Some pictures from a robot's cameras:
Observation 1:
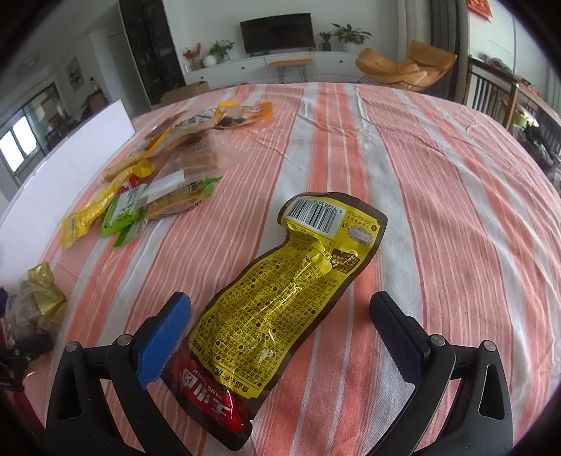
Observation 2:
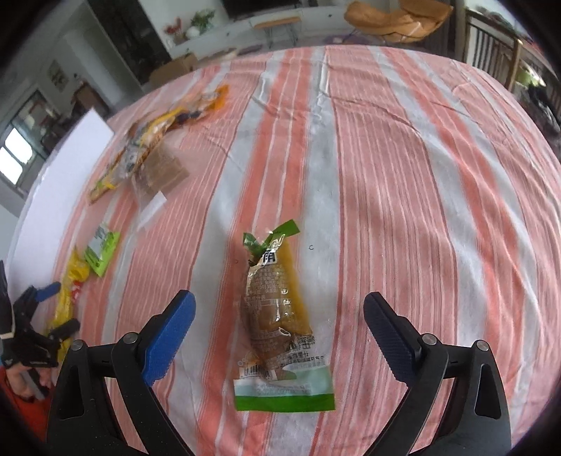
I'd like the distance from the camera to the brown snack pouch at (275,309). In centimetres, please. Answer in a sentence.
The scene depth at the brown snack pouch at (275,309) is 10.8cm.
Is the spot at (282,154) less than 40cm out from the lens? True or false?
true
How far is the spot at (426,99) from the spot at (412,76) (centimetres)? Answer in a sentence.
The direct distance between the spot at (426,99) and the spot at (412,76) works out to 7.1cm.
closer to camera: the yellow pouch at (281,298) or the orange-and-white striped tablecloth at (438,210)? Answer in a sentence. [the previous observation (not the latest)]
Of the yellow pouch at (281,298) and the orange-and-white striped tablecloth at (438,210), the one in front from the camera's view is the yellow pouch.
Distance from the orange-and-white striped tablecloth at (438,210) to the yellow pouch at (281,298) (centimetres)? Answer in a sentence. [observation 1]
The vector from the yellow pouch at (281,298) to the orange-and-white striped tablecloth at (438,210) has a length of 14.3cm.
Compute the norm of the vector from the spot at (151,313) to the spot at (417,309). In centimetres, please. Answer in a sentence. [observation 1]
Going straight from the spot at (151,313) to the spot at (417,309) covers 17.0cm.
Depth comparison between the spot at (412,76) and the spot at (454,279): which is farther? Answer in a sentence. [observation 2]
Given the spot at (412,76) and the spot at (454,279), the farther one from the lens is the spot at (412,76).
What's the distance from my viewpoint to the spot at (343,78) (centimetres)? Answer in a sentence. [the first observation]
As far as I can tell, the spot at (343,78) is 195.9cm from the camera.
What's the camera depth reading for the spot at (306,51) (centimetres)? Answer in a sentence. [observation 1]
The range from the camera to the spot at (306,51) is 190.9cm.
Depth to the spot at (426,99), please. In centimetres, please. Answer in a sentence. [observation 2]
The z-distance from the camera to the spot at (426,99) is 18.2cm.
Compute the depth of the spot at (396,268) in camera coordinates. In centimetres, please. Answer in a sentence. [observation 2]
Along the camera's viewing axis, the spot at (396,268) is 12.2cm out.
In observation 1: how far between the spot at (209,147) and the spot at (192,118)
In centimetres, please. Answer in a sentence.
Measured in 3D, the distance from the spot at (209,147) to the spot at (192,118) is 5.1cm.
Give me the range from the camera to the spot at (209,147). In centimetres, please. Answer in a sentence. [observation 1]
The range from the camera to the spot at (209,147) is 19.3cm.
